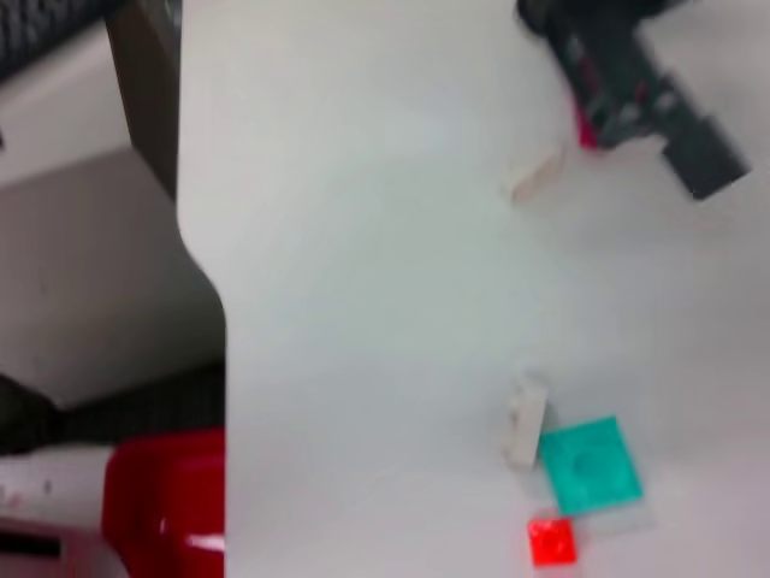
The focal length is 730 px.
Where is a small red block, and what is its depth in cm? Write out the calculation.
Position in the image: (551, 542)
Edges: (530, 543), (572, 539)
Apparent size = sqrt((572 - 530)**2 + (543 - 539)**2) = 42 px
Real size ~ 1.6 cm
Depth = focal length * real size / apparent size = 730 * 1.6 / 42 = 27.8 cm
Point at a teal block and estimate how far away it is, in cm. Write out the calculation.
Position in the image: (590, 466)
Edges: (549, 478), (628, 455)
Apparent size = sqrt((628 - 549)**2 + (478 - 455)**2) = 82 px
Real size ~ 3.1 cm
Depth = focal length * real size / apparent size = 730 * 3.1 / 82 = 27.6 cm
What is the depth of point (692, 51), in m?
0.364
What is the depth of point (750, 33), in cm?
36.5
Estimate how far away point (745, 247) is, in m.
0.319
